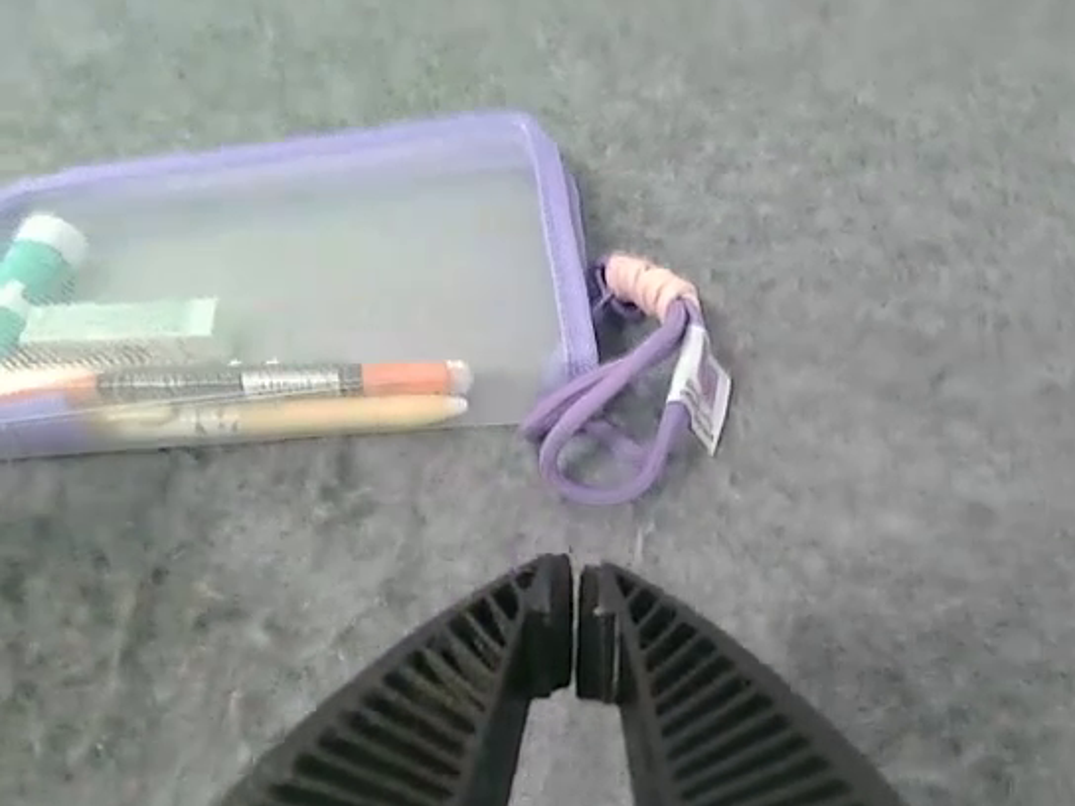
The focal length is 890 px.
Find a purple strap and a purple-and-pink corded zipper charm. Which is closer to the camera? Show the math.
Purple strap: pixel (564, 415), depth ~ 26.8 cm
Purple-and-pink corded zipper charm: pixel (635, 287), depth ~ 30.2 cm
Depths: 26.8 < 30.2
Answer: purple strap
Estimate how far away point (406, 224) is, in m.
0.34
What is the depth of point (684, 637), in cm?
11.1
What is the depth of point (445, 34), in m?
0.40
